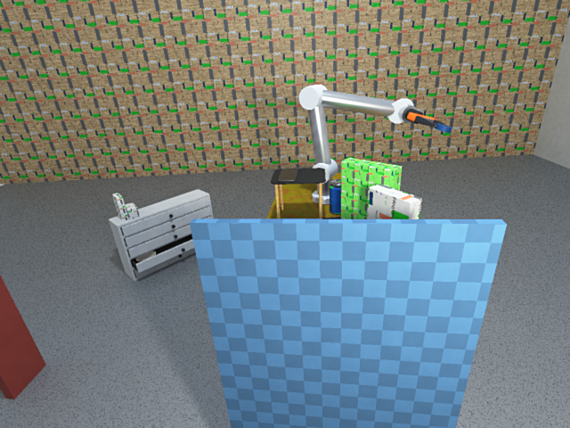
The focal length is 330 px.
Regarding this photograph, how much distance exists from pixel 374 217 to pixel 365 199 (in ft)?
0.380

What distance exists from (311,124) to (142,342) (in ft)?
4.814

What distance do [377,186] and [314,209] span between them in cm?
42.9

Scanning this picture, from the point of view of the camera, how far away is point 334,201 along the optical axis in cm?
148.9

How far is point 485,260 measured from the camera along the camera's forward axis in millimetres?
674

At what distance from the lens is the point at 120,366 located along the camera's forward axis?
1.688m

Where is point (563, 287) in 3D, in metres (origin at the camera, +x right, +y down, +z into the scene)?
(1.696, 0.448, 2.030)

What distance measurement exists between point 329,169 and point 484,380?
46.53 inches

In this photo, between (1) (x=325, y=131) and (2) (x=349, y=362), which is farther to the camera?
(1) (x=325, y=131)

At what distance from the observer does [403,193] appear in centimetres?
113.0

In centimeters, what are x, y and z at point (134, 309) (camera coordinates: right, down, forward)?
(-94.2, 59.8, 207.9)

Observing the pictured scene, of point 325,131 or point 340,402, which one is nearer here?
point 340,402

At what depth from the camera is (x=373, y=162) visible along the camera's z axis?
1280 millimetres

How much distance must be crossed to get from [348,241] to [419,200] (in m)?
0.509

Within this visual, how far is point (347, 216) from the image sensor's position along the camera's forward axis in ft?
4.603

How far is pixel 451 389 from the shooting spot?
0.838 metres

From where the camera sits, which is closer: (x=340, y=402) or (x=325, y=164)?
(x=340, y=402)

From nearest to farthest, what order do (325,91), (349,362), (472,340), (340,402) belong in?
1. (472,340)
2. (349,362)
3. (340,402)
4. (325,91)

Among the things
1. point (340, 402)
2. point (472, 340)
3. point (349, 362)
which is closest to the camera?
point (472, 340)

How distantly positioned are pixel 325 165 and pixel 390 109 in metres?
0.377

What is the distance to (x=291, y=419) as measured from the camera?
3.176 feet

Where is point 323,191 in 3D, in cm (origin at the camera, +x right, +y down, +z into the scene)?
(18.9, -11.1, 162.4)

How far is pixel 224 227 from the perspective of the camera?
717mm
